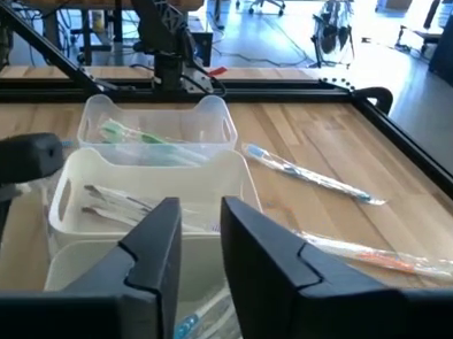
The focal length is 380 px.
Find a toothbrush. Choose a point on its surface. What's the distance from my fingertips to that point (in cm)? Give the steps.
Where the fingertips would meet: pixel (209, 216), depth ≈ 10.9 cm
Toothbrush: pixel (255, 153), depth ≈ 56.0 cm
Forward = object depth − fingertip depth = 56.0 − 10.9 = 45.1 cm
Right of the fingertips ≈ 11.2 cm
Down from the fingertips ≈ -1.6 cm
Total distance = √(forward² + right² + down²) = √(45.1² + 11.2² + (-1.6)²) = 46.5 cm
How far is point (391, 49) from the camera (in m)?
3.769
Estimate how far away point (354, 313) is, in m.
0.047
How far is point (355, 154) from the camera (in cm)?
58.5
